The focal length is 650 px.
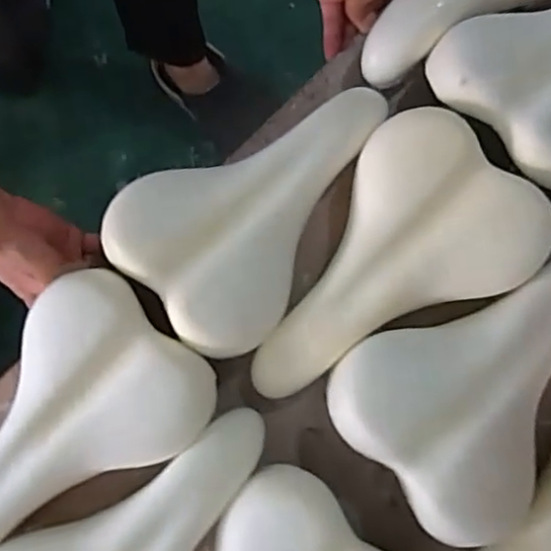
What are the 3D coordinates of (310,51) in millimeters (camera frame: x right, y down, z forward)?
(59, -383, 1076)

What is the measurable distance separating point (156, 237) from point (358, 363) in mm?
181

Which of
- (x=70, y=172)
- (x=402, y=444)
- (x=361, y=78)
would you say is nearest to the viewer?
(x=402, y=444)

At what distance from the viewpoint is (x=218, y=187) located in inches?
19.93

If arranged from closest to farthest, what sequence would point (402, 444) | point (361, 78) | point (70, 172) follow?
point (402, 444), point (361, 78), point (70, 172)

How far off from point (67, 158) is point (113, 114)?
107 millimetres

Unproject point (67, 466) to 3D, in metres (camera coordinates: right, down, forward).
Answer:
(-0.153, 0.138, 0.483)

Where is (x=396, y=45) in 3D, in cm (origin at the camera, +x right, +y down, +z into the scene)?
(10.2, -19.5, 53.7)

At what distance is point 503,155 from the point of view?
0.506 metres

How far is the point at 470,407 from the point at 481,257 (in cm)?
11.0

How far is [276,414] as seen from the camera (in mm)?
543

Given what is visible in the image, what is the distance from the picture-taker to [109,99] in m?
1.068

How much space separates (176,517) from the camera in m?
0.477

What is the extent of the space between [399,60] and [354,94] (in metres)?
0.046

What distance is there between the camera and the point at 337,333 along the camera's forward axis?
49.9cm

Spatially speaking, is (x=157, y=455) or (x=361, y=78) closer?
(x=157, y=455)

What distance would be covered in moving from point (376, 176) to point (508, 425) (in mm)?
208

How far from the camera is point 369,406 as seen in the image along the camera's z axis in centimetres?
48.5

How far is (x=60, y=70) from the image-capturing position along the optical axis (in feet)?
3.495

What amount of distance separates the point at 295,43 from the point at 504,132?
0.656 m

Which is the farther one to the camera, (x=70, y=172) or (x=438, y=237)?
(x=70, y=172)

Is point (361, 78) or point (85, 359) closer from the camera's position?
point (85, 359)

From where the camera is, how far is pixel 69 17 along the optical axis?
1.070m
